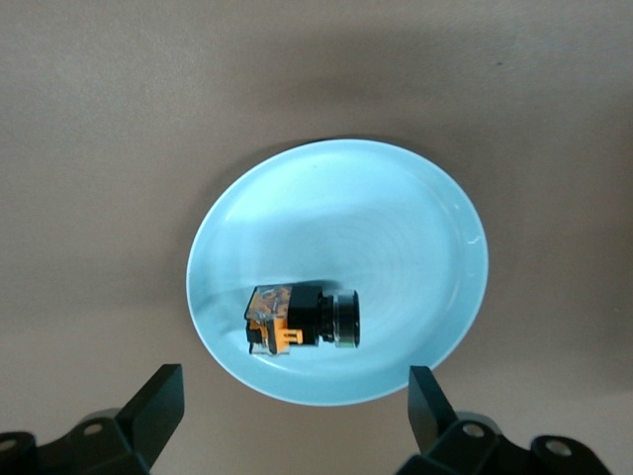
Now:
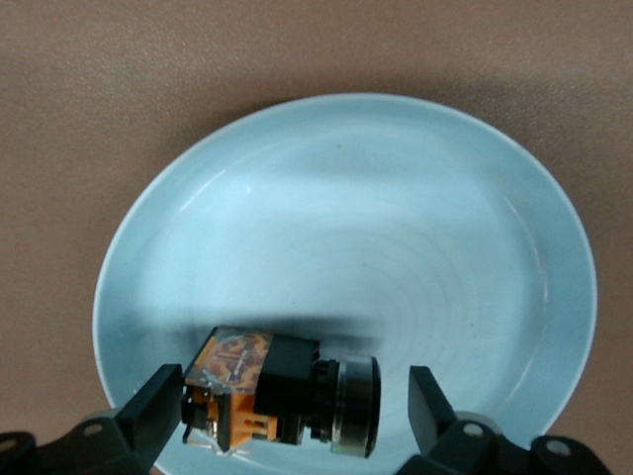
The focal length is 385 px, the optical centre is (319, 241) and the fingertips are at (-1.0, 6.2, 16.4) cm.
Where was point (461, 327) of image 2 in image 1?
[411, 265]
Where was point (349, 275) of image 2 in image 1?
[334, 243]
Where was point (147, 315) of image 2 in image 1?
[214, 285]
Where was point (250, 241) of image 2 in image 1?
[270, 232]
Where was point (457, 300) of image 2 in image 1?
[405, 249]
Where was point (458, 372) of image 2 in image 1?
[414, 294]
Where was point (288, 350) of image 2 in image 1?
[302, 293]
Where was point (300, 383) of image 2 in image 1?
[312, 310]
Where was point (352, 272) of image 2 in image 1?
[336, 241]
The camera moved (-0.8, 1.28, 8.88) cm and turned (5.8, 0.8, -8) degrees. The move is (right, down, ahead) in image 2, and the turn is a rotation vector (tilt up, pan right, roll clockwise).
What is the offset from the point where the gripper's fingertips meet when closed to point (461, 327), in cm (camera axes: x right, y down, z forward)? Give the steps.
In image 1: (411, 265)
Lens distortion: small
Without the rotation = (411, 265) rotated by (-5.8, -0.8, 8) degrees = (400, 317)
Parallax in x = 400 - 461 = -61 px
Pixels from centre = 400 - 319 = 81 px
Depth = (focal length × move right - pixels from centre × move ahead) / parallax = (385 × (-0.8) - 81 × 8.88) / (-61) = (-308 - 719.28) / (-61) = -1027.28 / (-61) = 16.8 cm
Right of the camera = (x - centre x) × depth / focal length = (461 - 319) × 16.8 / 385 = 6.2 cm
Down from the camera = (y - centre y) × depth / focal length = (327 - 241) × 16.8 / 385 = 3.8 cm
From the fingertips = (right, down, depth) - fingertips = (6.2, 3.8, 16.8) - (-1.0, 6.2, 16.4) = (7.2, -2.4, 0.4) cm
Between the fingers? no
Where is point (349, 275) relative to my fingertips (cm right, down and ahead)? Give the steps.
In image 1: (334, 243)
Lens distortion: small
Without the rotation = (334, 243) rotated by (-5.8, -0.8, 8) degrees = (326, 284)
Parallax in x = 326 - 349 = -23 px
Pixels from centre = 326 - 319 = 7 px
Depth = (focal length × move right - pixels from centre × move ahead) / parallax = (385 × (-0.8) - 7 × 8.88) / (-23) = (-308 - 62.16) / (-23) = -370.16 / (-23) = 16.1 cm
Right of the camera = (x - centre x) × depth / focal length = (349 - 319) × 16.1 / 385 = 1.3 cm
Down from the camera = (y - centre y) × depth / focal length = (275 - 241) × 16.1 / 385 = 1.4 cm
From the fingertips = (right, down, depth) - fingertips = (1.3, 1.4, 16.1) - (-1.0, 6.2, 16.4) = (2.3, -4.8, -0.3) cm
Between the fingers? no
